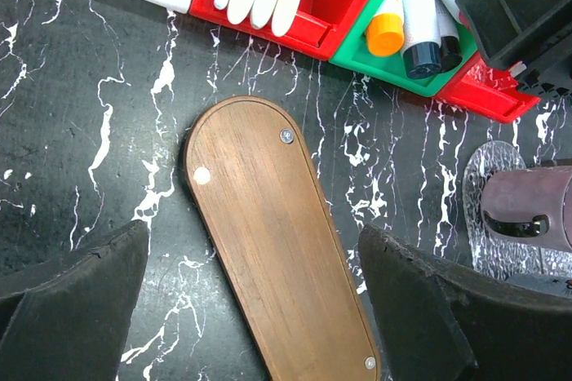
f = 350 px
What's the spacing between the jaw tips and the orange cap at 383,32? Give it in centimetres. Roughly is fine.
20 centimetres

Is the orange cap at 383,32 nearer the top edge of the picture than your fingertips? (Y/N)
Y

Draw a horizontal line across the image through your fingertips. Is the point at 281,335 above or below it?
below

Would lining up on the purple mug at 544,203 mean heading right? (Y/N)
Y

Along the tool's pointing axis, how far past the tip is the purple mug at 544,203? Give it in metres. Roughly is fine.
0.12 metres

